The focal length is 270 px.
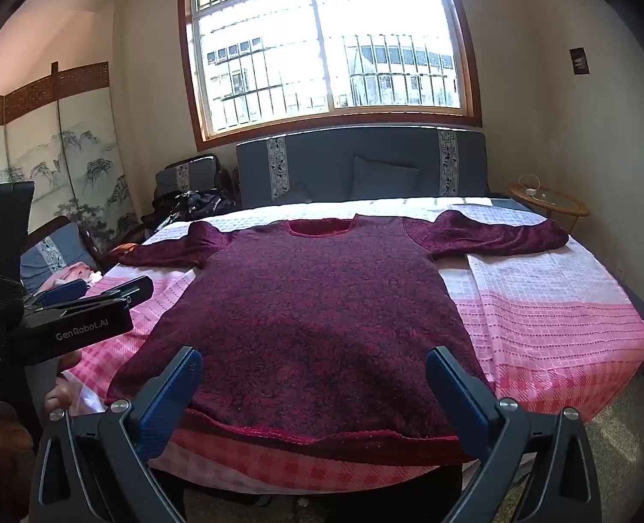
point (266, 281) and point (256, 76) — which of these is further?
point (256, 76)

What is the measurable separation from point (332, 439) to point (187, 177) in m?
1.87

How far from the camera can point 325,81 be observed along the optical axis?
1.52 meters

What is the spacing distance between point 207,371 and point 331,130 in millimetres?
1451

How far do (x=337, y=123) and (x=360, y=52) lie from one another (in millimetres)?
624

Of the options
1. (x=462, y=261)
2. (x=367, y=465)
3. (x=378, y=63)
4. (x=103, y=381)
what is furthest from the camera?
(x=378, y=63)

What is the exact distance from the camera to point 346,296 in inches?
14.12

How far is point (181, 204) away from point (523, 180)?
2083 mm

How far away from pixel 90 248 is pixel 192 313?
1513 mm

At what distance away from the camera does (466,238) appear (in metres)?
0.47

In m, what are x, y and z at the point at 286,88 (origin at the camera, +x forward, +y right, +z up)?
(1.638, -0.244, 1.262)

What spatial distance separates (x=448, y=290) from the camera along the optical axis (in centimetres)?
37.4

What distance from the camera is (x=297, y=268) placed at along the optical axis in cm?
45.0

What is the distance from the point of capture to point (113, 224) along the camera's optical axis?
1.61m

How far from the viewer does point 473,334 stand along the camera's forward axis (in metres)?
0.29

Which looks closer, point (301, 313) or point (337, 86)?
point (301, 313)

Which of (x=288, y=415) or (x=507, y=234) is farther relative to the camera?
(x=507, y=234)

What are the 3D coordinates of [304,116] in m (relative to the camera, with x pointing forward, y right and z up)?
(1.583, -0.107, 0.962)

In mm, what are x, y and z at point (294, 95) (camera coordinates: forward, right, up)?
(1659, -191, 1201)

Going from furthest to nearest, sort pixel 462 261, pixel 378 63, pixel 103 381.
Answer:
pixel 378 63 > pixel 462 261 > pixel 103 381

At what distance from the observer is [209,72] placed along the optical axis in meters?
1.58

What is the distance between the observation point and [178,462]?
0.634 ft

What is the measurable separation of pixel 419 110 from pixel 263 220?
1420 millimetres
